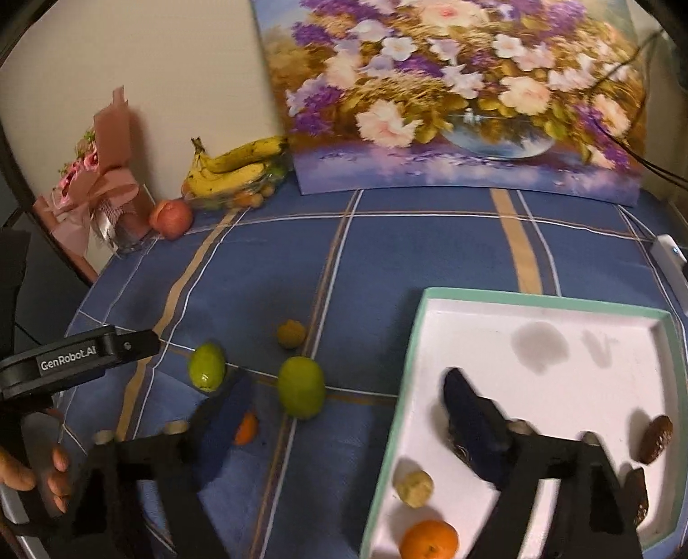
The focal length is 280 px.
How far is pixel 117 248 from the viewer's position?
1.553 ft

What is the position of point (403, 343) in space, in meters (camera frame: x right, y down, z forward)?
(0.052, 0.055, 0.232)

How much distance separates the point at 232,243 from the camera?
39.3cm

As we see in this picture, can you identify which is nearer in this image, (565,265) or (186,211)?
(565,265)

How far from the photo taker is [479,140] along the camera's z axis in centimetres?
31.3

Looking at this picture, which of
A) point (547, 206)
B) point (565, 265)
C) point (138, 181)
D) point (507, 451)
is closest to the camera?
point (507, 451)

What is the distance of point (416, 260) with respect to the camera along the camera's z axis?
0.286 metres

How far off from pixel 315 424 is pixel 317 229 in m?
0.243

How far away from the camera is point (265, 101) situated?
0.402m

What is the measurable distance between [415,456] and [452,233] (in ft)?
0.777

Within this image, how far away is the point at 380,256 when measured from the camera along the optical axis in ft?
0.991

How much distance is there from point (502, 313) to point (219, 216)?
0.475m

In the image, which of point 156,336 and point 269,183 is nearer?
point 156,336

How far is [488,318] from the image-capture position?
0.223 metres

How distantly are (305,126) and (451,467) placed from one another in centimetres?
44.0

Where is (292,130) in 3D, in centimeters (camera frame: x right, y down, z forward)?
(-7.7, -22.7, 37.4)

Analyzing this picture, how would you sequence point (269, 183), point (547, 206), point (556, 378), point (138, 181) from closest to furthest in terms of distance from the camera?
point (556, 378) → point (547, 206) → point (269, 183) → point (138, 181)

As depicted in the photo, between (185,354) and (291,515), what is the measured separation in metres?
0.213

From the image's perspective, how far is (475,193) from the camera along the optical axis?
0.346 meters

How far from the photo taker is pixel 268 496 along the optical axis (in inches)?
6.51

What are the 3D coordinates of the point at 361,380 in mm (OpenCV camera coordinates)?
(14, 84, 220)

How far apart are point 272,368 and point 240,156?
1.188ft

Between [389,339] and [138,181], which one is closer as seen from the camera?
[389,339]
